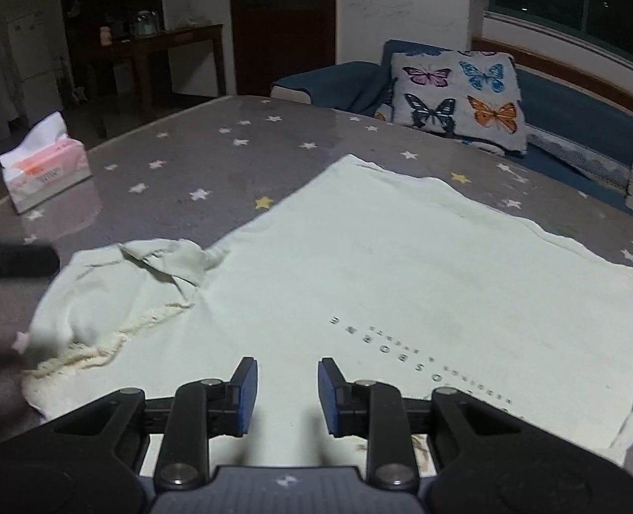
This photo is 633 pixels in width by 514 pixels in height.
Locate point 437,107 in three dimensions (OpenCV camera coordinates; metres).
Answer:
(0.510, -0.624, 1.393)

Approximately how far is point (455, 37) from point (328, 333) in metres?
1.966

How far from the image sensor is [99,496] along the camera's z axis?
0.040 metres

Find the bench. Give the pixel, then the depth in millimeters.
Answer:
(197, 157), 468 millimeters

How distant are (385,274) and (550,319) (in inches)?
5.67

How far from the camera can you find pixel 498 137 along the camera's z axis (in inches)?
52.91

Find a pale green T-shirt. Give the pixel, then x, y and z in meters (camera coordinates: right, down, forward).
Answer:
(386, 271), at (0.056, 0.011, 0.292)

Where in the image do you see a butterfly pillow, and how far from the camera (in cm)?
[460,98], 137.7 cm

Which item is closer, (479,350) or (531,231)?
(479,350)

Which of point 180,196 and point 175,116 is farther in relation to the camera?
point 175,116

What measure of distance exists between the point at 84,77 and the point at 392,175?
180.95 inches

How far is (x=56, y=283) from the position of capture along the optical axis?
0.817ft

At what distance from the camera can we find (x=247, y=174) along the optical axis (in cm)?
42.5

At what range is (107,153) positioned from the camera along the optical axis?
50.4 centimetres

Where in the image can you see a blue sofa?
[584, 118]

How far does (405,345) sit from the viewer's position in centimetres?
23.5

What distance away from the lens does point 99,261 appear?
0.874 feet

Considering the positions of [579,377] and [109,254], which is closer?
[579,377]

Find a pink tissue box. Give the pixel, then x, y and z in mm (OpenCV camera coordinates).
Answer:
[44, 172], at (-350, -117, 376)

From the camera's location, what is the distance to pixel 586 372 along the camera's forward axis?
21.0 centimetres

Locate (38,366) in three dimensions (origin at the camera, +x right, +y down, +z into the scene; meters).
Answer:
(-0.182, 0.071, 0.184)

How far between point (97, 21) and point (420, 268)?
14.657 feet
